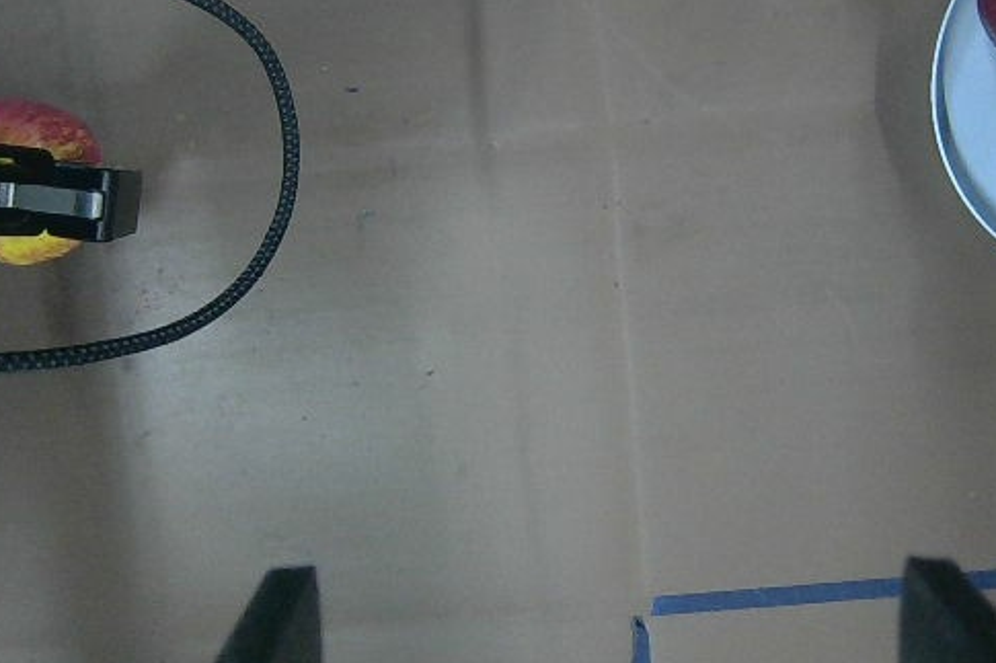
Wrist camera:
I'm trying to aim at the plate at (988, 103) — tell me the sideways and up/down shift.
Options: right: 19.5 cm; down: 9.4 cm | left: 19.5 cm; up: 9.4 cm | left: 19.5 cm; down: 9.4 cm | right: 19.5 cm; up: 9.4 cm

right: 19.5 cm; up: 9.4 cm

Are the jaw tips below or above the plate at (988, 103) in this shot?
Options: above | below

below

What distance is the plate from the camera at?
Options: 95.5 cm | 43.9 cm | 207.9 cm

43.9 cm

